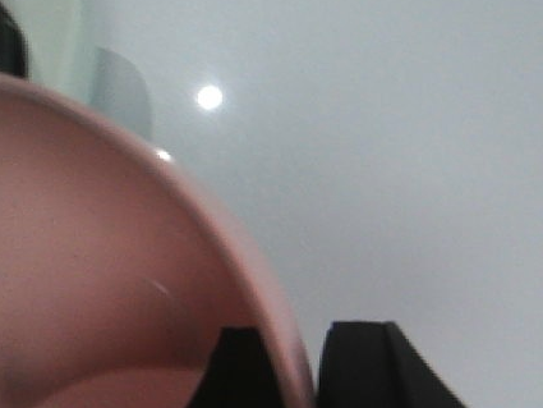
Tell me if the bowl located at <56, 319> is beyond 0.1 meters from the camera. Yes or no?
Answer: yes
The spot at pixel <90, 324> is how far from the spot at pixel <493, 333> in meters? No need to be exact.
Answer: 0.19
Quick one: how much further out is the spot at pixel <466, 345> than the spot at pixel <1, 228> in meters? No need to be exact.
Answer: 0.13
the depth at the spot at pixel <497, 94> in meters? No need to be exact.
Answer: 0.31
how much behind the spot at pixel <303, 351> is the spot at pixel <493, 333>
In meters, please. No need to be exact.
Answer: 0.17
